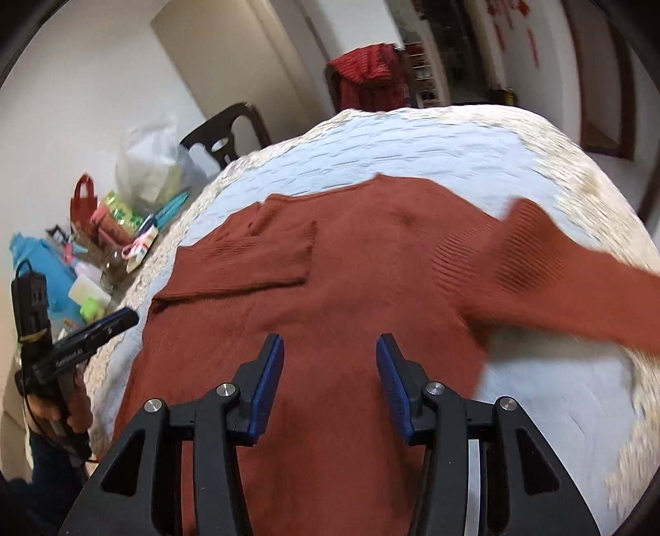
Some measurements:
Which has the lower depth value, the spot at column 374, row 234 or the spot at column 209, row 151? the spot at column 374, row 234
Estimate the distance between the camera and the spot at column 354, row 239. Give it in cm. 21.6 centimetres
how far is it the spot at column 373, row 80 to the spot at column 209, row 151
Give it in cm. 67.1 centimetres
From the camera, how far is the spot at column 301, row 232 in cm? 25.8 centimetres
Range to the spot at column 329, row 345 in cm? 15.8 centimetres
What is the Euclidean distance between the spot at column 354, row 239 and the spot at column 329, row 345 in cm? 9.8 centimetres
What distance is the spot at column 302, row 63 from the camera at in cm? 77.8 centimetres
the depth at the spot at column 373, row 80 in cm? 70.3 centimetres
